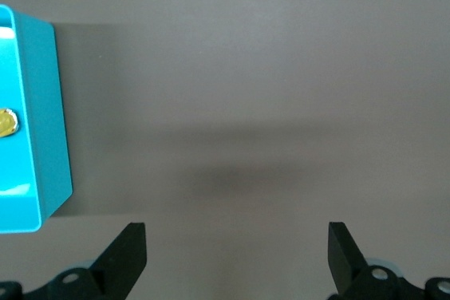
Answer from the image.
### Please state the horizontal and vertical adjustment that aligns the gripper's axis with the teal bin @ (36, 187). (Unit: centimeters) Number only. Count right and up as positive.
[-31.0, -7.2]

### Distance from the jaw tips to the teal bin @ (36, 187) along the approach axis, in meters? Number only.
0.273

